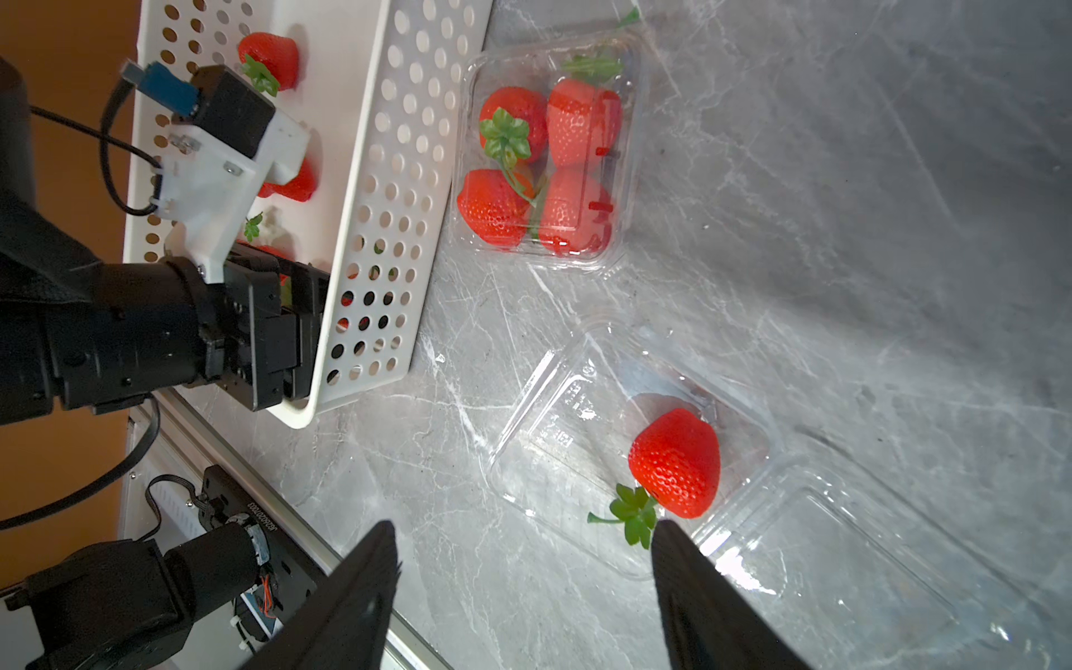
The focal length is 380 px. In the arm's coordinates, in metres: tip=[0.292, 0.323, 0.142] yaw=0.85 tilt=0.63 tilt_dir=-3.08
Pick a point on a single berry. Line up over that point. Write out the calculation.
Single berry: at (675, 461)
Where the gripper would land: (632, 420)
Offset right in the image ≈ 0.026 m
Offset up in the image ≈ -0.005 m
Image right, in the arm's axes = (cos(yaw), sin(yaw)) = (cos(0.85), sin(0.85)) = (0.660, 0.751)
Image up, in the arm's axes = (-sin(yaw), cos(yaw)) = (-0.751, 0.660)
Move = offset right × image right + offset up × image up = 0.026 × (0.660, 0.751) + (-0.005) × (-0.751, 0.660) = (0.021, 0.016) m
New position = tip + move = (0.292, 0.323) + (0.021, 0.016) = (0.313, 0.339) m
Distance to move = √(0.021² + 0.016²) = 0.026 m
Lined up already (within 0.02 m)? 0.026 ≥ 0.02, so no
